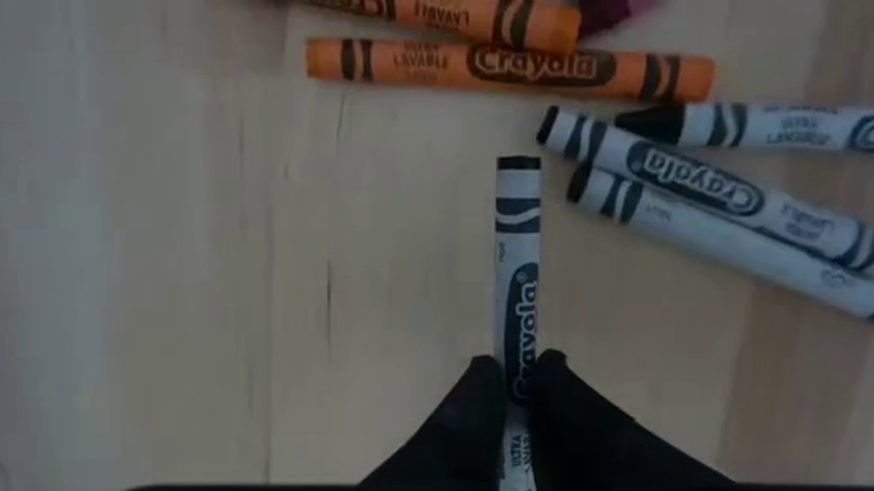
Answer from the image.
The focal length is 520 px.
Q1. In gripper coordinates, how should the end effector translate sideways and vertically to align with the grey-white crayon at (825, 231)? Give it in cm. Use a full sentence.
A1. In gripper coordinates, pointing the fingers straight at the grey-white crayon at (825, 231) calls for a shift of 6.4 centimeters to the right and 3.0 centimeters up.

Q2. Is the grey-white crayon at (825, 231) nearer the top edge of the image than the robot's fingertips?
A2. Yep.

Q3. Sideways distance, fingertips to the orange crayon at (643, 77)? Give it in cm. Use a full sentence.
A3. The off-center distance of the orange crayon at (643, 77) from the gripper centerline is 2.5 centimeters to the right.

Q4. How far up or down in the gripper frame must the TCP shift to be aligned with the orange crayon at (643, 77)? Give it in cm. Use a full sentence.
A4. In the end effector's frame, the vertical correction needed to align with the orange crayon at (643, 77) is 5.9 centimeters up.

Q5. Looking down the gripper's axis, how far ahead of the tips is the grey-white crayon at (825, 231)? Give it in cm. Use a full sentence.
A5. The fingertips would draw level with the grey-white crayon at (825, 231) after a forward move of 0.7 centimeters.

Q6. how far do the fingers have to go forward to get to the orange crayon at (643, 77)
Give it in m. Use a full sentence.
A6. The orange crayon at (643, 77) lies ahead of the gripper tips, along the gripper axis, by 0.014 meters.

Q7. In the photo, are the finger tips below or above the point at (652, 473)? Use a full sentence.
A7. In the photo, the finger tips are above the point at (652, 473).

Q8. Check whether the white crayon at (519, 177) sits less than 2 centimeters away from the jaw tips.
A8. Nope.

